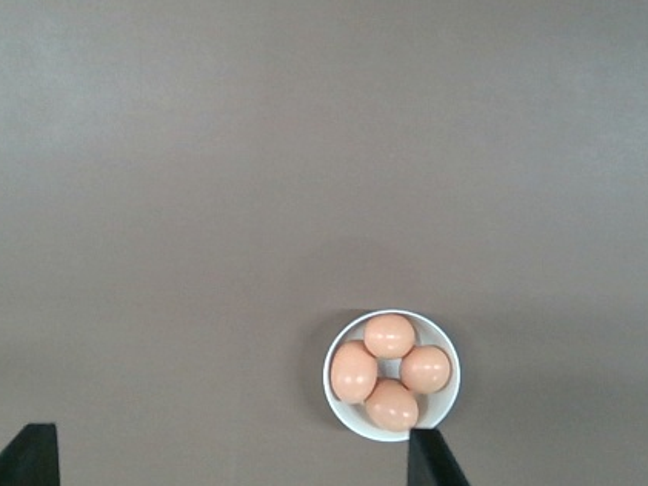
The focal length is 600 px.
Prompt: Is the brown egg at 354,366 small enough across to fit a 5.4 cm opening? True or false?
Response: true

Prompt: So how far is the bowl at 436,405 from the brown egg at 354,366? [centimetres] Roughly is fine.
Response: About 8 cm.

